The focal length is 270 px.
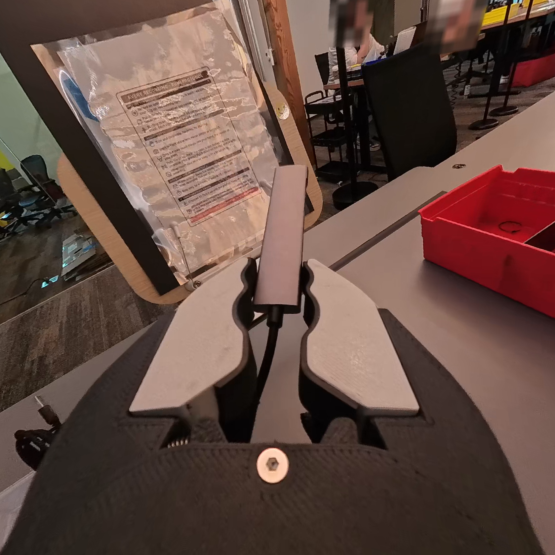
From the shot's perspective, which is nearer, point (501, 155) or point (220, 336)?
point (220, 336)

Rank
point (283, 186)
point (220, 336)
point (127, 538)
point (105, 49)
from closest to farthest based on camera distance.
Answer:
point (127, 538) < point (220, 336) < point (283, 186) < point (105, 49)

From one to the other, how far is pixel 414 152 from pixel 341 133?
1.672 m

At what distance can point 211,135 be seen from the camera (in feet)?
1.261

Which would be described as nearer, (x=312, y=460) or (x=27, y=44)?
(x=312, y=460)

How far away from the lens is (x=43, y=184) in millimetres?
4212

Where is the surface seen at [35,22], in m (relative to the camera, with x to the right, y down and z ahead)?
(-0.291, -0.307, 0.328)

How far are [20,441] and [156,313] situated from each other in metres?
1.663

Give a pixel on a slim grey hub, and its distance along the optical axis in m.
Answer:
[284, 234], 0.135 m

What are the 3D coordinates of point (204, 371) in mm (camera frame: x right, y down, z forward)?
(-20, 25, 72)

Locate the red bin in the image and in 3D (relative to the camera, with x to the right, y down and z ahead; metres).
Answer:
[478, 258], at (0.306, -0.029, 0.400)

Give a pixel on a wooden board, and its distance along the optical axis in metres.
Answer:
(88,218), 0.343 metres

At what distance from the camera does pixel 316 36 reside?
14.381ft

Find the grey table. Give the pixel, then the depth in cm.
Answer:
(493, 373), 32.5 cm

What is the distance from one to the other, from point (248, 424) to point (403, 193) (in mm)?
677

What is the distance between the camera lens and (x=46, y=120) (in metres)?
0.317

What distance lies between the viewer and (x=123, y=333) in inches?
68.15

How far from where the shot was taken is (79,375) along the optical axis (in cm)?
51.1

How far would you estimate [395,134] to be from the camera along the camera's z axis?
91.9 centimetres

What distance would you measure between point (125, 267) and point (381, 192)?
0.674 meters

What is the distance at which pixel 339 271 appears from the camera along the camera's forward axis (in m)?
0.546
